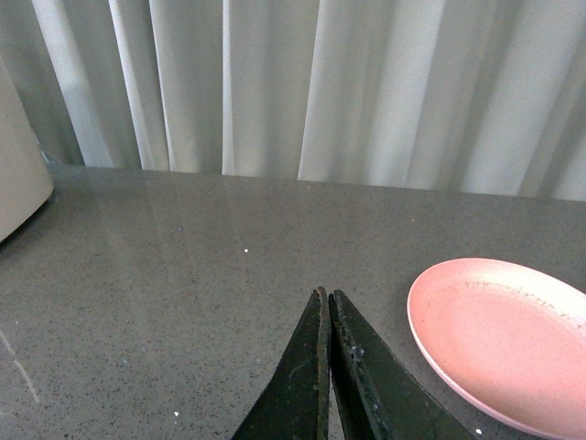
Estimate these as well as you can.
Question: i need the depth for the spot at (470, 306)
Round it.
Answer: 43 centimetres

Question: What depth does the camera see the spot at (163, 363) at? Round it.
Answer: 36 centimetres

Question: Tell which is farther away: the spot at (492, 172) or the spot at (460, 66).
Answer: the spot at (492, 172)

Question: Estimate depth: the spot at (69, 99). Round it.
Answer: 70 centimetres

